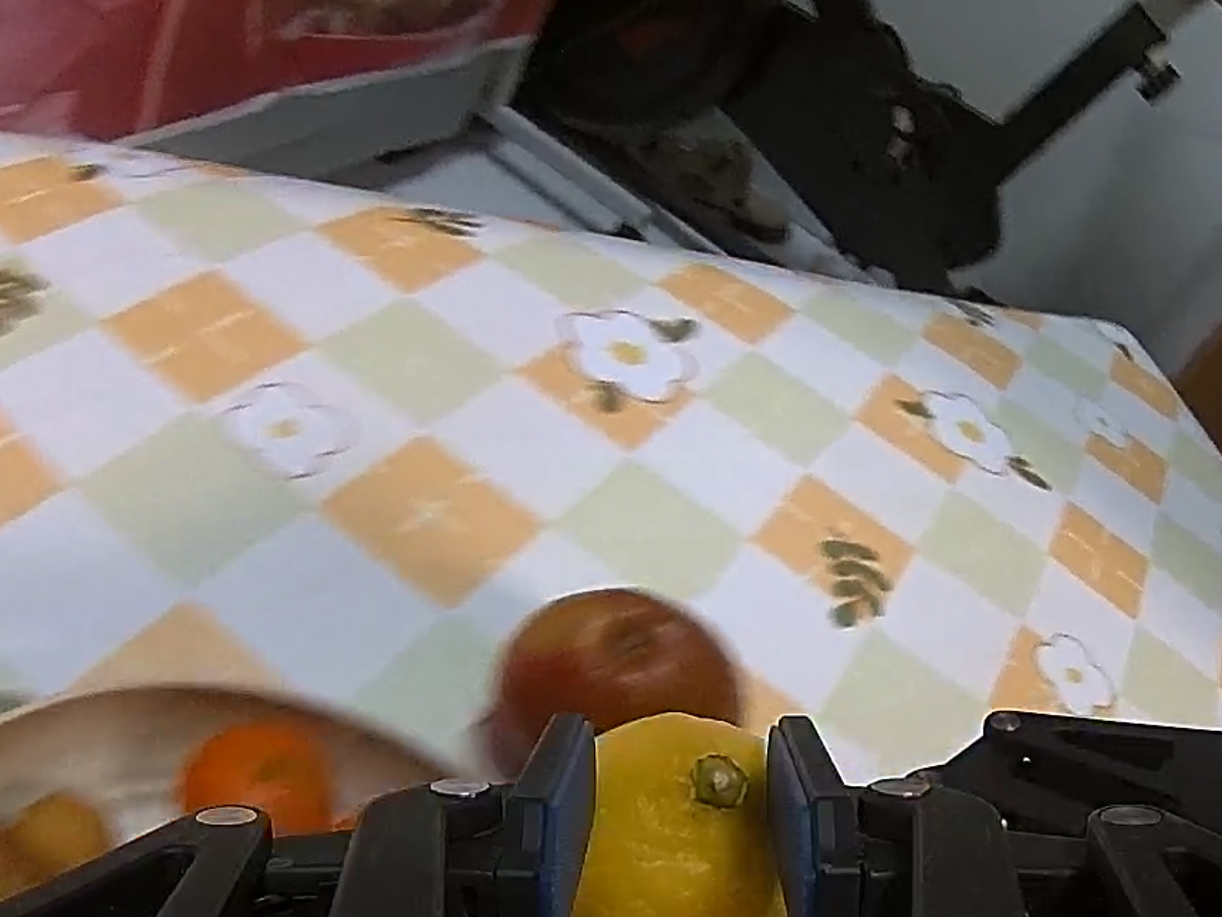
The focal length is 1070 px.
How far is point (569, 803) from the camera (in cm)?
12.4
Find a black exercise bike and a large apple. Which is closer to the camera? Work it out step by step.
Black exercise bike: at (677, 22), depth ~ 128.9 cm
Large apple: at (613, 657), depth ~ 26.3 cm
Comparison: 26.3 < 128.9
Closer to the camera: large apple
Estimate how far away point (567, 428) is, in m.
0.395
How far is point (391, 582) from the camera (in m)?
0.315
